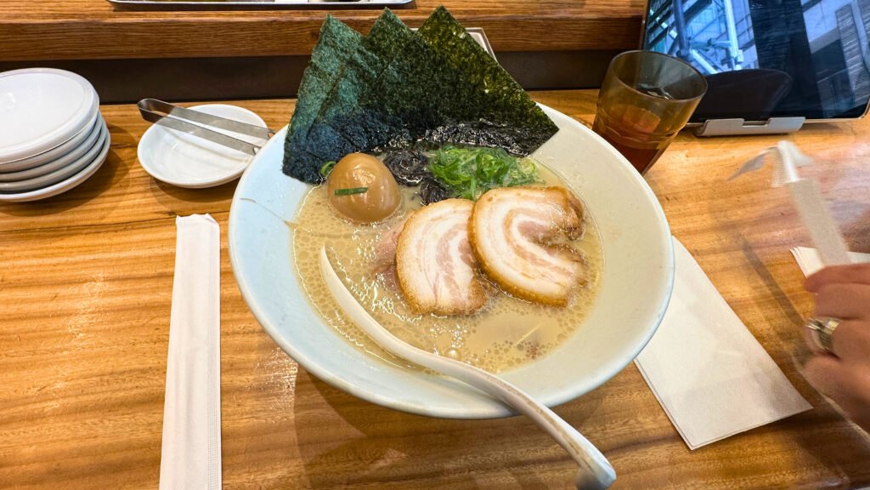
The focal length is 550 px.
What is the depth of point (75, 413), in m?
0.26
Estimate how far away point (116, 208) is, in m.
0.34
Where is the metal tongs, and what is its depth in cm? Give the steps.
Position in the image: (203, 119)
Opposite edges: (137, 105), (270, 137)
Span in pixels = sqrt((270 - 137)^2 + (137 - 105)^2) = 137 px
True span: about 9.3 cm
Depth = focal length * true span / span in pixels = 550 * 9.3 / 137 = 37.3 cm
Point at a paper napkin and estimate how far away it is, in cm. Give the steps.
Position in the image: (712, 363)
Opposite edges: (674, 240), (747, 430)
Span in pixels = sqrt((747 - 674)^2 + (430 - 240)^2) = 204 px
True span: about 10.4 cm
Depth = focal length * true span / span in pixels = 550 * 10.4 / 204 = 28.0 cm
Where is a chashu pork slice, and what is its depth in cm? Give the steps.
Position in the image: (530, 242)
Opposite edges: (493, 189), (570, 299)
Span in pixels = sqrt((570 - 493)^2 + (299 - 189)^2) = 134 px
True span: about 6.9 cm
Depth = focal length * true span / span in pixels = 550 * 6.9 / 134 = 28.3 cm
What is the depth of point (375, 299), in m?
0.27
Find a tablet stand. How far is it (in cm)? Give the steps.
Position in the image: (749, 127)
Opposite edges: (694, 129), (803, 124)
Span in pixels = sqrt((803 - 694)^2 + (129 - 124)^2) = 109 px
True span: about 8.3 cm
Depth = focal length * true span / span in pixels = 550 * 8.3 / 109 = 41.9 cm
